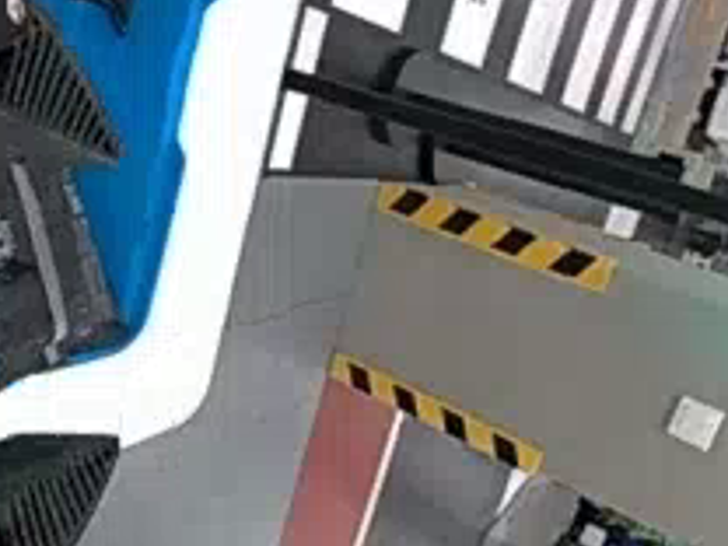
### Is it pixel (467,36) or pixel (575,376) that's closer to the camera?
Pixel (575,376) is in front.

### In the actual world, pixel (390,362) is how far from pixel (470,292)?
Straight line: 0.33 meters.

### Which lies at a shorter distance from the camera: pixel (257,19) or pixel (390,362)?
Pixel (257,19) is the nearer one.

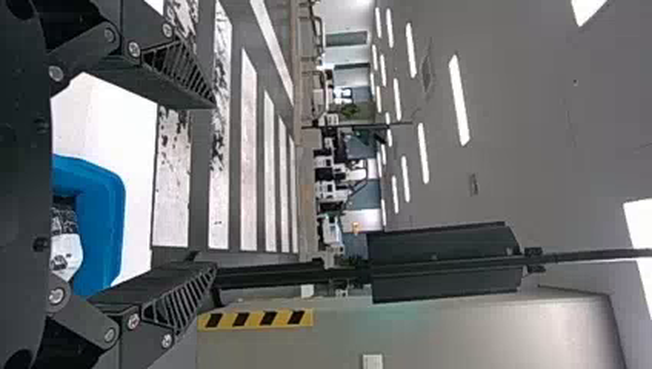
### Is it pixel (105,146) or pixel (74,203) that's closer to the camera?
Pixel (74,203) is in front.

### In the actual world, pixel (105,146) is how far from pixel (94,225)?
Straight line: 0.13 meters.

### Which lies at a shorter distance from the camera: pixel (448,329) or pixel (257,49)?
Pixel (448,329) is the nearer one.

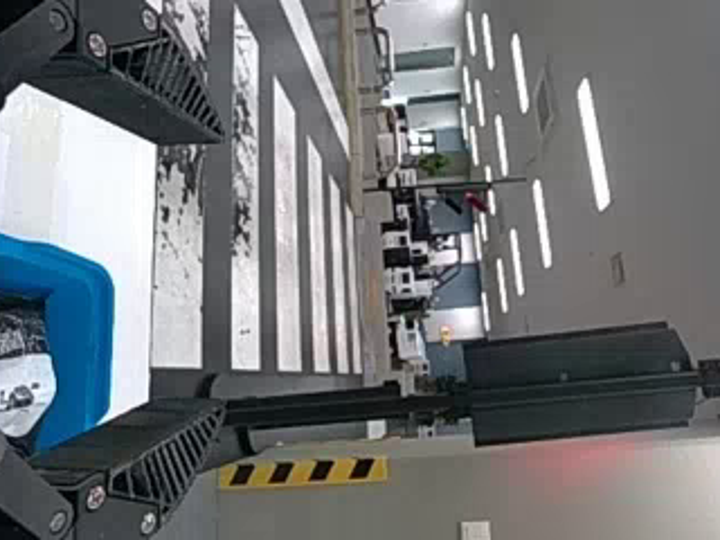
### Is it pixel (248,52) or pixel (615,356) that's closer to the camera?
Pixel (615,356) is in front.

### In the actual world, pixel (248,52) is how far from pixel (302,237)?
Straight line: 1.38 meters.

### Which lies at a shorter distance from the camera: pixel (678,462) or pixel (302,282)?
Pixel (678,462) is the nearer one.

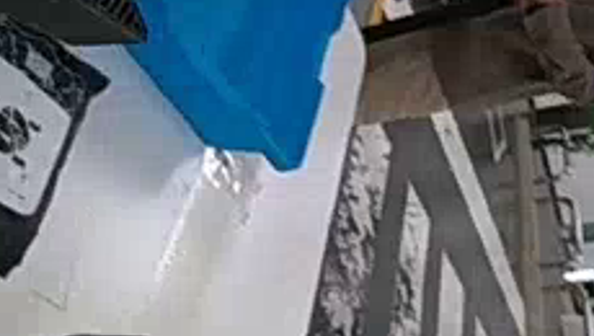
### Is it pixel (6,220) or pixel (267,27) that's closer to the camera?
Pixel (6,220) is in front.

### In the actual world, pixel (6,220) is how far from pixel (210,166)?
Straight line: 0.20 meters.

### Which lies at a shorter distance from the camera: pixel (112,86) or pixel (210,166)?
Pixel (112,86) is the nearer one.

